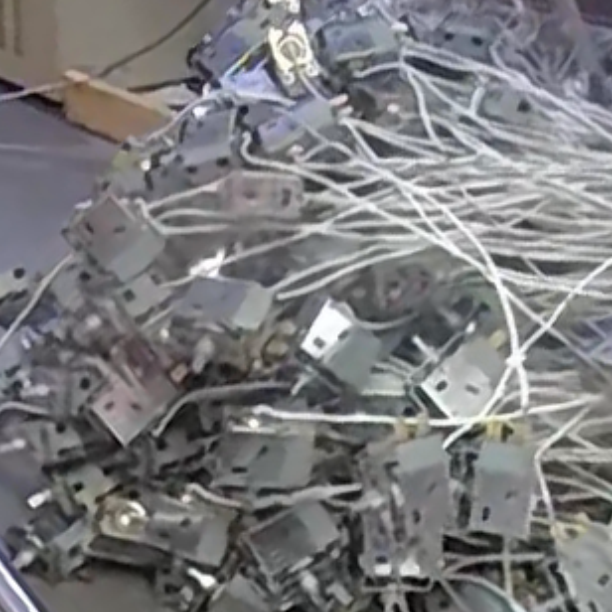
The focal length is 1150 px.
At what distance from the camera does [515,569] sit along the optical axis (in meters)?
0.612

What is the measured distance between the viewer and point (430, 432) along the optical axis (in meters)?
0.544

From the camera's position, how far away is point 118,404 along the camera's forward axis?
0.636m

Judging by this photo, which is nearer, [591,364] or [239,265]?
[591,364]

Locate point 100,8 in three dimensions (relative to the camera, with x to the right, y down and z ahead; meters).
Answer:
(-0.257, -0.372, 1.428)

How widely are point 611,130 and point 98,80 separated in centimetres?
87.0

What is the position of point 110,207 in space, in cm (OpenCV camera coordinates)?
(-10.5, -5.3, 61.8)

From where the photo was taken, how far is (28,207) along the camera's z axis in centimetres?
124.6

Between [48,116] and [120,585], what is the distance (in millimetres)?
897

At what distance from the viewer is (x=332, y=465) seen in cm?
63.7

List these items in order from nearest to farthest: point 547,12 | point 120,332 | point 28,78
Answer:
point 120,332
point 28,78
point 547,12

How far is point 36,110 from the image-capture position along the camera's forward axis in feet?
4.859

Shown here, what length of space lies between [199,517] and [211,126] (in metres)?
0.224

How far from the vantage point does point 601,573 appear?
23.82 inches

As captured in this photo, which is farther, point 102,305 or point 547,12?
point 547,12

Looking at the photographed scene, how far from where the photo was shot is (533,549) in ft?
1.972

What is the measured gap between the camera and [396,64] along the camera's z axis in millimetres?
706

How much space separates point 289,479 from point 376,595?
91 millimetres

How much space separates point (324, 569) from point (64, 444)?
0.174m

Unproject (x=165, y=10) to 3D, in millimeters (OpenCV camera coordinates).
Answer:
(-180, -380, 1467)

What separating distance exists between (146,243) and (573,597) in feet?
0.948

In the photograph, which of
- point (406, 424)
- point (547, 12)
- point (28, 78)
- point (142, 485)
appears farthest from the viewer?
point (547, 12)

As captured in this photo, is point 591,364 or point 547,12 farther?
point 547,12
